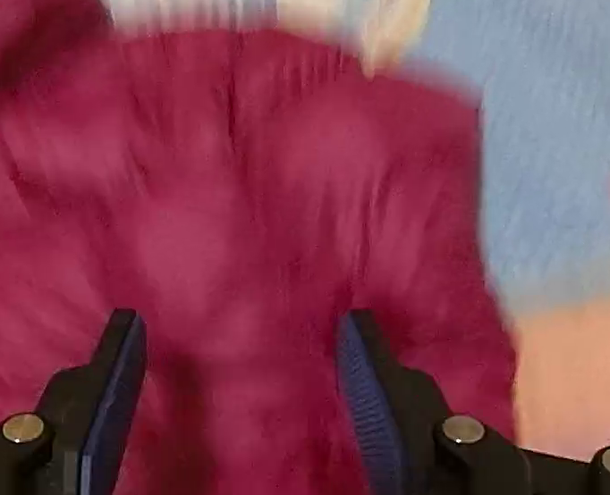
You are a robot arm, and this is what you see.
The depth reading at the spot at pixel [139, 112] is 0.188m.
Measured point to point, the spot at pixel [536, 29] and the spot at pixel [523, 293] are 0.130m apart.
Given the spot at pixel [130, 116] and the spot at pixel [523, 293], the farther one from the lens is the spot at pixel [130, 116].
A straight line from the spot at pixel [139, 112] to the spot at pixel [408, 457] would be 0.158m long.
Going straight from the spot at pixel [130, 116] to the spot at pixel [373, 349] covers 0.134m.
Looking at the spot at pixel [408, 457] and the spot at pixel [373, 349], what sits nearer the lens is the spot at pixel [408, 457].
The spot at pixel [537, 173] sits 0.175m from the camera.
